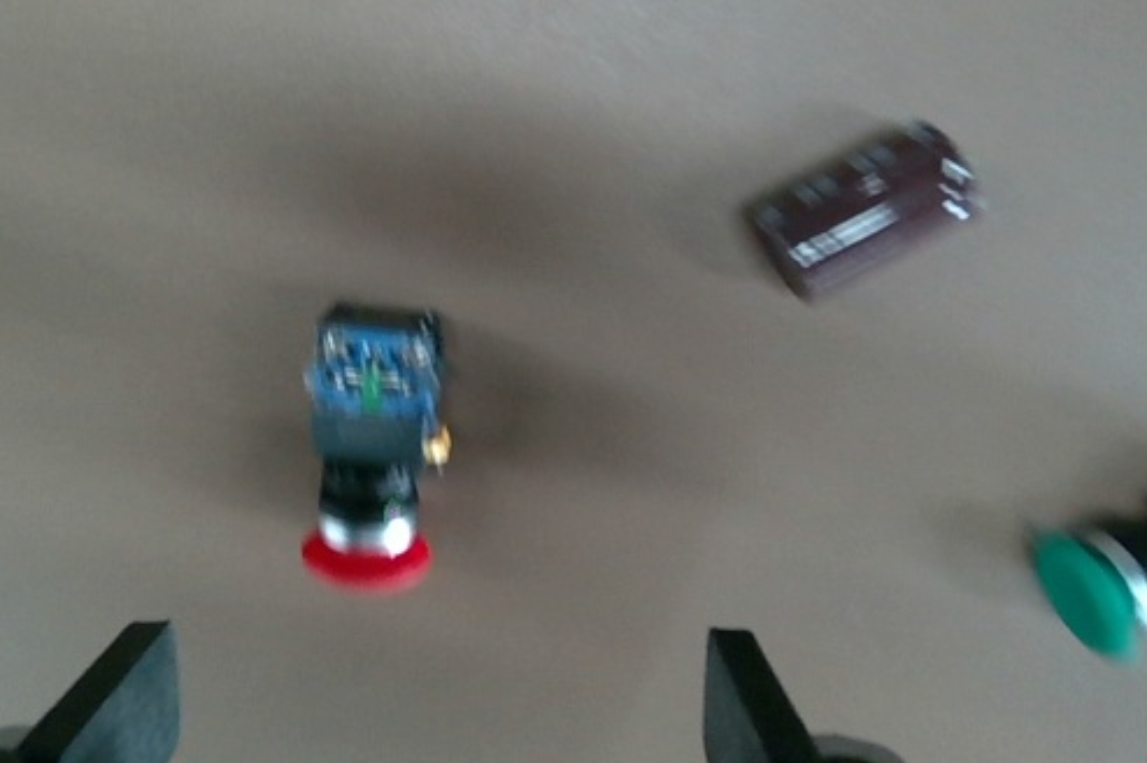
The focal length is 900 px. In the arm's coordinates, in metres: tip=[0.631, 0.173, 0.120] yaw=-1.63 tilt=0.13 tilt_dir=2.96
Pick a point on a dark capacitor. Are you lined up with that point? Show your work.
Dark capacitor: pixel (866, 210)
Where the gripper would land: (475, 420)
Offset right in the picture ≈ 0.106 m
Offset up in the picture ≈ 0.066 m
Picture right, in the arm's axes = (cos(yaw), sin(yaw)) = (cos(-1.63), sin(-1.63)) = (-0.059, -0.998)
Picture up, in the arm's axes = (-sin(yaw), cos(yaw)) = (0.998, -0.059)
Move = offset right × picture right + offset up × picture up = 0.106 × (-0.059, -0.998) + 0.066 × (0.998, -0.059) = (0.060, -0.110) m
Target = tip + move = (0.631, 0.173) + (0.060, -0.110) = (0.691, 0.063) m
Distance to move = √(0.060² + (-0.110)²) = 0.125 m
Lined up (within 0.02 m)? 0.125 ≥ 0.02, so no
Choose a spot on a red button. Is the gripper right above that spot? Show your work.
Red button: pixel (373, 457)
Where the gripper would land: (475, 420)
Offset right in the picture ≈ -0.027 m
Offset up in the picture ≈ -0.001 m
Picture right, in the arm's axes = (cos(yaw), sin(yaw)) = (cos(-1.63), sin(-1.63)) = (-0.059, -0.998)
Picture up, in the arm's axes = (-sin(yaw), cos(yaw)) = (0.998, -0.059)
Move = offset right × picture right + offset up × picture up = -0.027 × (-0.059, -0.998) + (-0.001) × (0.998, -0.059) = (0.001, 0.027) m
Target = tip + move = (0.631, 0.173) + (0.001, 0.027) = (0.632, 0.200) m
Distance to move = √(0.001² + 0.027²) = 0.027 m
Lined up (within 0.02 m)? 0.027 ≥ 0.02, so no
